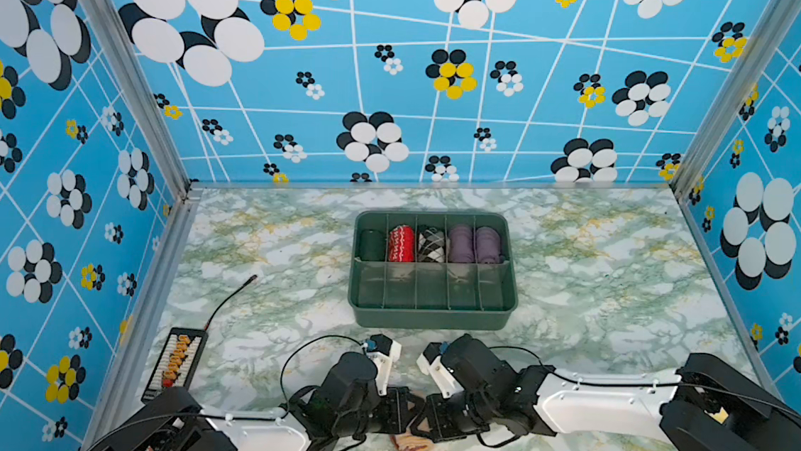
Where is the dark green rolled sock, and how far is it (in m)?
(372, 243), 1.050 m
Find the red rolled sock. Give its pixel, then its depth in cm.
(402, 238), 104.9 cm
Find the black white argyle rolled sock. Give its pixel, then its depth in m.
(431, 240), 1.044 m
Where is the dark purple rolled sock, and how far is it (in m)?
(487, 238), 1.046 m
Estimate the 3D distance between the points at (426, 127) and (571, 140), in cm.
33.0
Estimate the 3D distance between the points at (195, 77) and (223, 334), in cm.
51.2
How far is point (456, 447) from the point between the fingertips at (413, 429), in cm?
7.6
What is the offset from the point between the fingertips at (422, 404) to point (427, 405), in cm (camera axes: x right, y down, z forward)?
0.3, -3.0, -9.4
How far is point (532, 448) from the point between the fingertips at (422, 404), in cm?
19.1
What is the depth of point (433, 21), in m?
0.960
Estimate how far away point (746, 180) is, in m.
1.041
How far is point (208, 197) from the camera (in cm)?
120.7
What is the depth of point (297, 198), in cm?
121.0
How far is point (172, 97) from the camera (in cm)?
107.5
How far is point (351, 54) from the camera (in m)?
1.012
